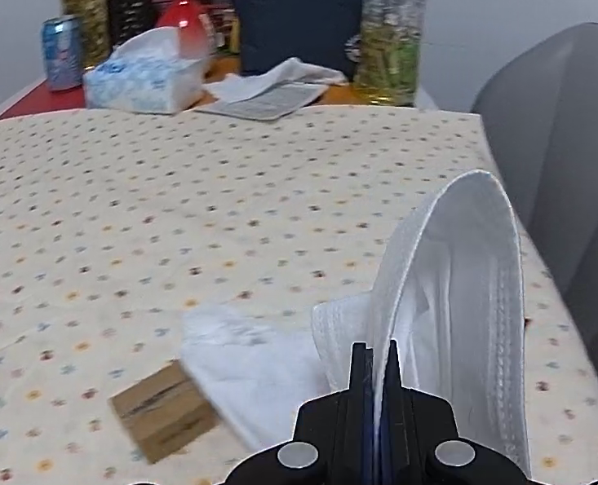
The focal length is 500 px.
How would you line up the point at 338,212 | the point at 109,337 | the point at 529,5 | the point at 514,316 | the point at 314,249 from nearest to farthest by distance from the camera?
the point at 514,316
the point at 109,337
the point at 314,249
the point at 338,212
the point at 529,5

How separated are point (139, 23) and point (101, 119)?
0.346 meters

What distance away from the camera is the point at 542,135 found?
66.0 cm

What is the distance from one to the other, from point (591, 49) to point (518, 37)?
43.1cm

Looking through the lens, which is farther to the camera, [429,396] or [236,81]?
[236,81]

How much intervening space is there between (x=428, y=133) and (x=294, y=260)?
0.291 meters

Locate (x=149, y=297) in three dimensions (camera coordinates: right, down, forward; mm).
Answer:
(-103, 38, 335)

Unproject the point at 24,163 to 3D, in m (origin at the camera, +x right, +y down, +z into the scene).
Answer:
(-0.315, -0.086, 0.504)

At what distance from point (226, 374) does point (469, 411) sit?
145 mm

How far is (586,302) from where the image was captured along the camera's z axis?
628mm

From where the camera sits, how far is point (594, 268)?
0.616 m

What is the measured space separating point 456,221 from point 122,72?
57.9 cm

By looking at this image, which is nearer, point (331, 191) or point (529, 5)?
point (331, 191)

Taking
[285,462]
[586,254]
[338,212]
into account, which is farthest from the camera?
[586,254]

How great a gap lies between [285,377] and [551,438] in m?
0.151

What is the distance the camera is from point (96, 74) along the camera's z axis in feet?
1.934

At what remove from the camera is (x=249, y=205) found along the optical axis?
433mm

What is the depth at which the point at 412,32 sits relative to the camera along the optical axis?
0.598m

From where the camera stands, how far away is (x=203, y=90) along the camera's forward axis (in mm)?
656

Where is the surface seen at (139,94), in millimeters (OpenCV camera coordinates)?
(-202, -179, 583)

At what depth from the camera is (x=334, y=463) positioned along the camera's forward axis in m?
0.081

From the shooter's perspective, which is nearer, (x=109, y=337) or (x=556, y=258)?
(x=109, y=337)

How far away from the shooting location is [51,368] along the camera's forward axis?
0.280 meters
